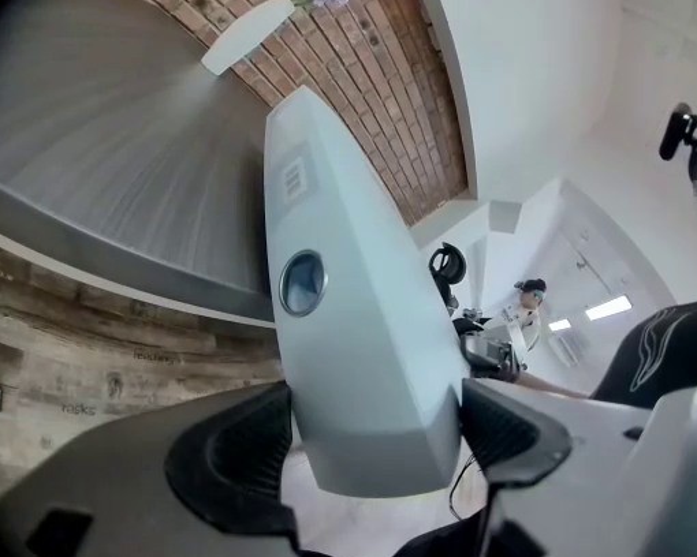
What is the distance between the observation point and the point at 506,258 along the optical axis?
7.291 feet

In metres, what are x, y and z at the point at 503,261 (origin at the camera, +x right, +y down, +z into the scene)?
(2.024, -0.233, 2.245)

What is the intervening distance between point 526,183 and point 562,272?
3248 millimetres

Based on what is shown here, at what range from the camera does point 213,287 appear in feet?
0.32

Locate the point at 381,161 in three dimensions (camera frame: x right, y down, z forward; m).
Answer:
(0.153, -0.587, 0.943)

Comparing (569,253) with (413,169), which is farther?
(569,253)

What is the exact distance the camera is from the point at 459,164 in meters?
1.08

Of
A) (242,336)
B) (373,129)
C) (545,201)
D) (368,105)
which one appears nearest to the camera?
(368,105)

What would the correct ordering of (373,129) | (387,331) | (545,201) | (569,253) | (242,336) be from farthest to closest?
(569,253), (545,201), (242,336), (373,129), (387,331)

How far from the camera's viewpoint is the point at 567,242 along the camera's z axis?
2165mm

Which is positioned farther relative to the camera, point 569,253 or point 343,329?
point 569,253

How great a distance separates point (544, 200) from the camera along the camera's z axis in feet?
3.54

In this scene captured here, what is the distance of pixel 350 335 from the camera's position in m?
0.09

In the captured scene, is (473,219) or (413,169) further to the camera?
(473,219)

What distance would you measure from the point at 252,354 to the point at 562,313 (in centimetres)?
580.8

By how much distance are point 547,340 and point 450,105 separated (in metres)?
6.49

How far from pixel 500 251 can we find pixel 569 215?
1.46 m

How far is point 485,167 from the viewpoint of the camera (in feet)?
3.16

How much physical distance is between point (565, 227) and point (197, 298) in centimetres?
394.8

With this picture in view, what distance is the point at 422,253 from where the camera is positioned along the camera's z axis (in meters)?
1.34

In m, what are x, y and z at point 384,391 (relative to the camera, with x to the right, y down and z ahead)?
(0.014, 0.048, 0.079)

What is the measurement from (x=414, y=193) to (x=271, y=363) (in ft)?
4.13

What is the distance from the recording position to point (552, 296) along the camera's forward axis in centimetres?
330.5
